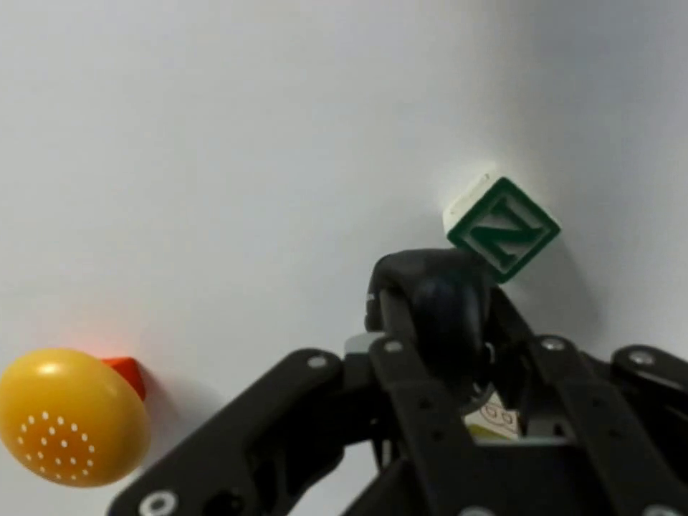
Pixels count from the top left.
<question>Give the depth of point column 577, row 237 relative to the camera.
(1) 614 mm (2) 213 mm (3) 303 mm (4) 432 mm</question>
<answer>2</answer>
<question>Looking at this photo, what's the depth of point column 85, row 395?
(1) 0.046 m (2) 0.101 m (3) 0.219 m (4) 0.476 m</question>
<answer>3</answer>
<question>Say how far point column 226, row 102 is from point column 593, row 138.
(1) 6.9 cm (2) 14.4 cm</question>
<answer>2</answer>
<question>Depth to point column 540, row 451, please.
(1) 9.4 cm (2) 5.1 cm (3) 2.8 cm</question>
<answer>1</answer>
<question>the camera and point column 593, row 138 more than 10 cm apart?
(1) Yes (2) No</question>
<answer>1</answer>
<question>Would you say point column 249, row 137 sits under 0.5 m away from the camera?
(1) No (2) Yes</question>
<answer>2</answer>
